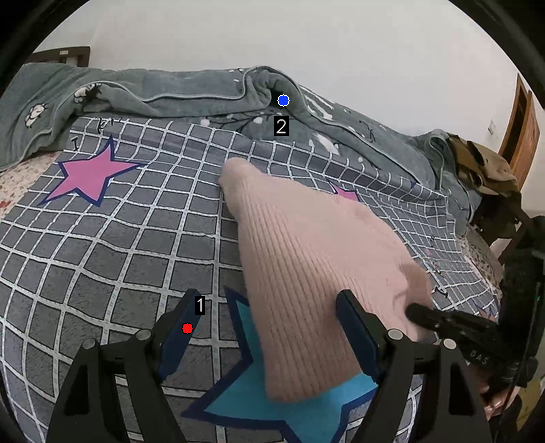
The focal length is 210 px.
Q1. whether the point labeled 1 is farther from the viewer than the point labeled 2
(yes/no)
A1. no

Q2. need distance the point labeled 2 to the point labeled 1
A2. 48.2 cm

